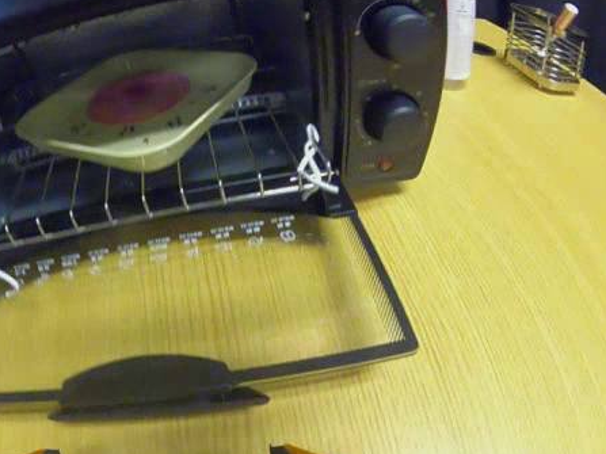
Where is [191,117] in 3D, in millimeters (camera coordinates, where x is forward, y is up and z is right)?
(245, 74, -60)

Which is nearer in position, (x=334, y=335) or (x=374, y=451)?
(x=374, y=451)

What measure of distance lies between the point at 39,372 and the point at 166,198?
0.147m

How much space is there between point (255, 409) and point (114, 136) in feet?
0.629

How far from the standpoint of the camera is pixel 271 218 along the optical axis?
0.310 meters

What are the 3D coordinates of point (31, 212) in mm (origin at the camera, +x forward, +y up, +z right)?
(259, 16, -179)

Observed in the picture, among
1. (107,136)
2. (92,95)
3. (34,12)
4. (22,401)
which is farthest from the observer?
(92,95)

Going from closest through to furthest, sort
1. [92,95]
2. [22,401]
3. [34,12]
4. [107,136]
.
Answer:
[34,12]
[22,401]
[107,136]
[92,95]

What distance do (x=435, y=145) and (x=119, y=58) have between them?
0.270m

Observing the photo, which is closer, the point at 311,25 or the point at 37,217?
the point at 311,25

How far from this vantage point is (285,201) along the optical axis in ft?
0.890

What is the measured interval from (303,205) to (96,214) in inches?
5.03

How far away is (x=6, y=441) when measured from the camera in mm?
183

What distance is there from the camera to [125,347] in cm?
23.5

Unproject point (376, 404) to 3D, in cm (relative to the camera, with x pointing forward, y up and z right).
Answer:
(21.5, -10.2, 4.4)

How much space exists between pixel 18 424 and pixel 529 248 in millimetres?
360

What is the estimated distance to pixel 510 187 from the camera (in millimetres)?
338

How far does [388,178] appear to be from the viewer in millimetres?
297

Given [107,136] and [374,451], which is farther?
[107,136]

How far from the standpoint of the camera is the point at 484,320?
25.1cm

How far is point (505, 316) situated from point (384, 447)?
0.118 meters

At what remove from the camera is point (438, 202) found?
0.325 m

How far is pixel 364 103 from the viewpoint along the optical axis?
0.793 ft
